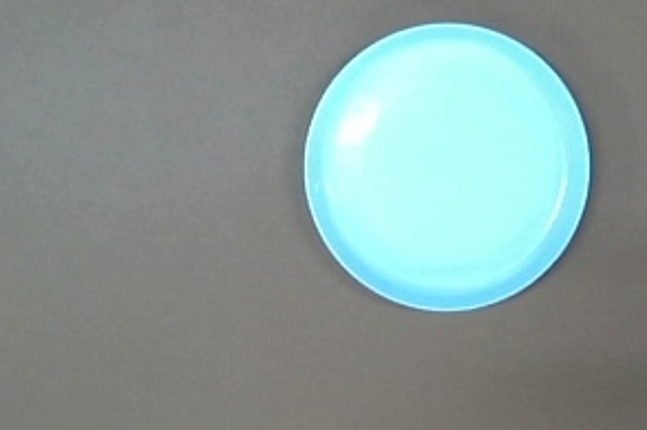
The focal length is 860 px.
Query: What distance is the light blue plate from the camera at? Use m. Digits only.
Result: 0.568
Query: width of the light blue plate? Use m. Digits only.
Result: 0.185
